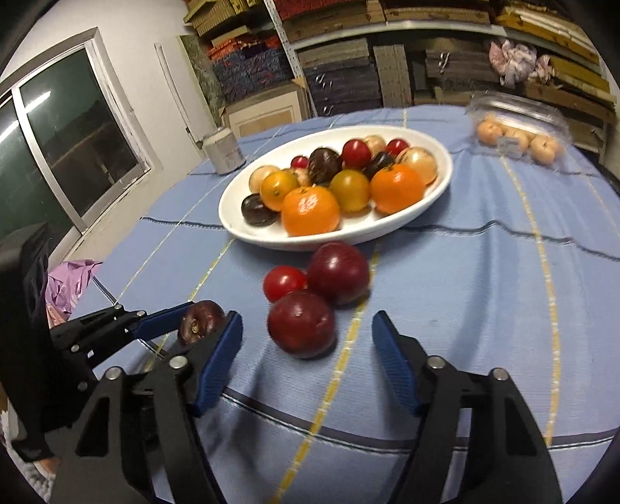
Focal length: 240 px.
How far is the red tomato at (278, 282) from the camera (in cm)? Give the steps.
True span ≈ 3.0 cm
Endpoints: (263, 289), (303, 272)
Span in the image = √((303 − 263)² + (289 − 272)²) = 43 px
Depth = focal length × true span / span in the image = 240 × 3.0 / 43 = 16.7 cm
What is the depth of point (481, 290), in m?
0.13
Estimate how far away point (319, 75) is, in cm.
103.5
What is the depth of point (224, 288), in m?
0.21
